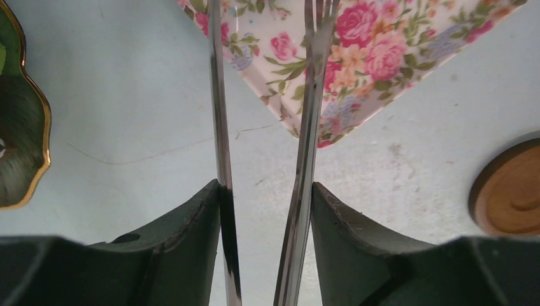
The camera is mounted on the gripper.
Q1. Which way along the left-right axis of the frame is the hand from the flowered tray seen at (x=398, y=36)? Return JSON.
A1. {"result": "left"}

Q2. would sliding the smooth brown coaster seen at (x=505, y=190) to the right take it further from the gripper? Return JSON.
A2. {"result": true}

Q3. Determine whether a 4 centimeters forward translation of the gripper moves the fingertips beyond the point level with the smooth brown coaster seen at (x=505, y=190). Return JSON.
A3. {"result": false}

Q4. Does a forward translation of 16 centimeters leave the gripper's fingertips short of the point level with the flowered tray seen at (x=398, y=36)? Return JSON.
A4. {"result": false}

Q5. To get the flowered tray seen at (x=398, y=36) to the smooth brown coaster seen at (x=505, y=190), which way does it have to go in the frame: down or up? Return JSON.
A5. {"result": "down"}

